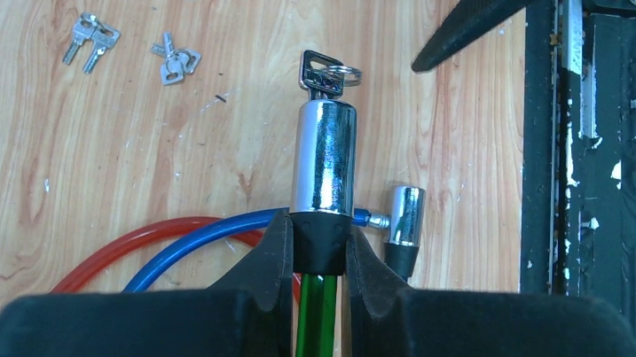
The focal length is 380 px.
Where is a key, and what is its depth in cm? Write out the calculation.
Pixel: (105, 36)
Edges: (86, 74), (110, 27)
Size in pixels = sqrt((110 - 86)**2 + (74 - 27)**2) = 53 px
True size ~ 4.1 cm
Distance = focal length * true size / size in pixels = 380 * 4.1 / 53 = 29.4 cm
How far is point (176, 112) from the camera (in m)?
0.290
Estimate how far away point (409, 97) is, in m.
0.291
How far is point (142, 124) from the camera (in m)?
0.289
